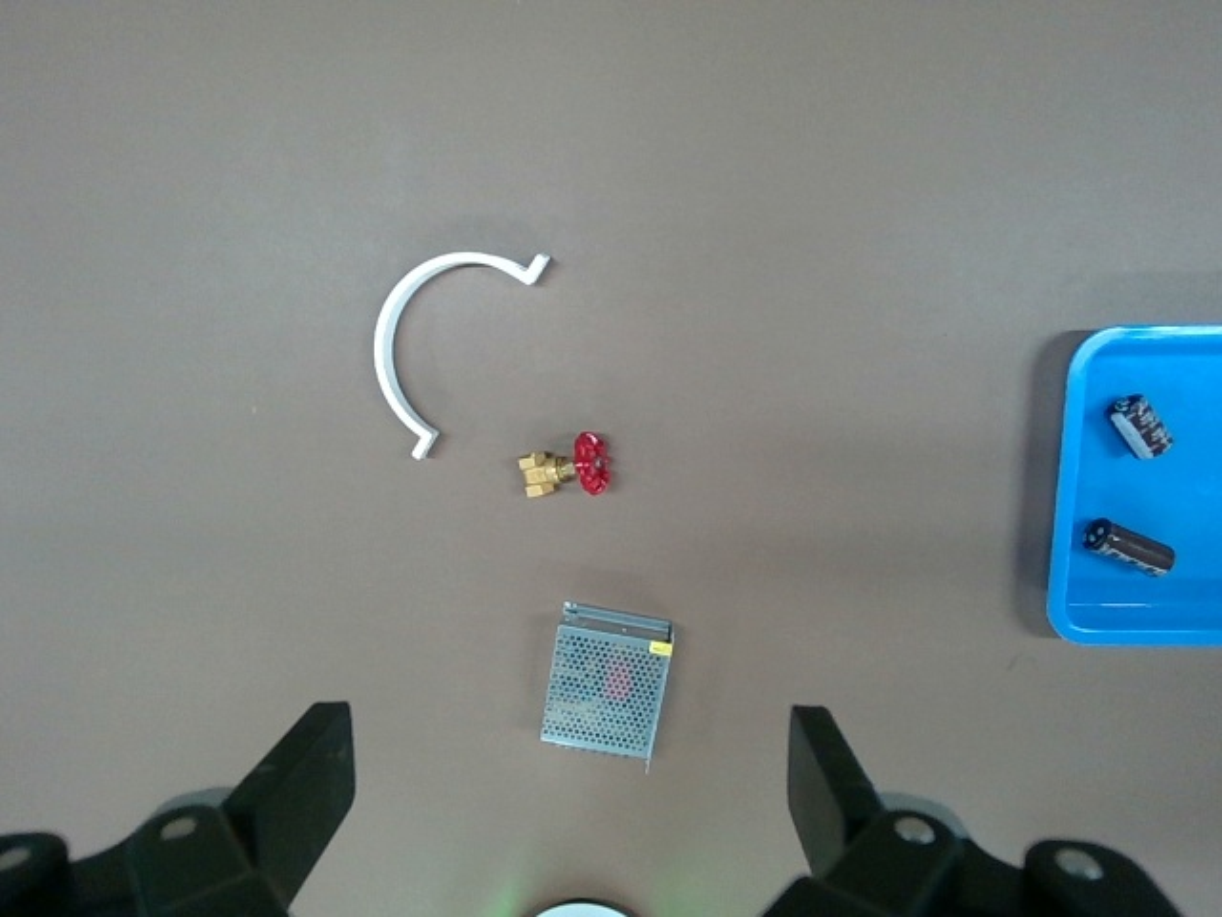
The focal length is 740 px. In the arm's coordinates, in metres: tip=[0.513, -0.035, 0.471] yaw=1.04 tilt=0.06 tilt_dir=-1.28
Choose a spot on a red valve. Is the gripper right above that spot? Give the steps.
Red valve: pixel (592, 459)
Where the gripper would land: (628, 465)
Offset right in the image ≈ -0.027 m
Offset up in the image ≈ 0.011 m
Image right, in the arm's axes = (cos(yaw), sin(yaw)) = (cos(1.04), sin(1.04)) = (0.506, 0.862)
Image up, in the arm's axes = (-sin(yaw), cos(yaw)) = (-0.862, 0.506)
Move = offset right * image right + offset up * image up = -0.027 * (0.506, 0.862) + 0.011 * (-0.862, 0.506) = (-0.023, -0.018) m
Goal = tip + move = (0.513, -0.035) + (-0.023, -0.018) = (0.490, -0.053) m
Distance to move = sqrt((-0.023)^2 + (-0.018)^2) = 0.029 m
Lined up (within 0.02 m)? 0.029 >= 0.02, so no
